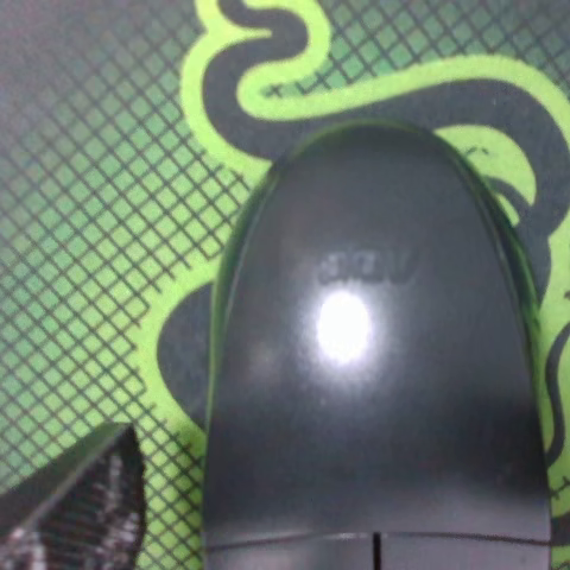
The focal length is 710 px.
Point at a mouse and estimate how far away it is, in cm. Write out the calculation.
Position in the image: (373, 356)
Edges: (214, 346), (531, 346)
Size in pixels = 531 - 214 = 317 px
Actual size ≈ 4.8 cm
Distance = focal length × actual size / size in pixels = 710 × 4.8 / 317 = 10.8 cm
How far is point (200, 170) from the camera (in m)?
0.126
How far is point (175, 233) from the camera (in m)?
0.128
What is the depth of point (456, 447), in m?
0.104
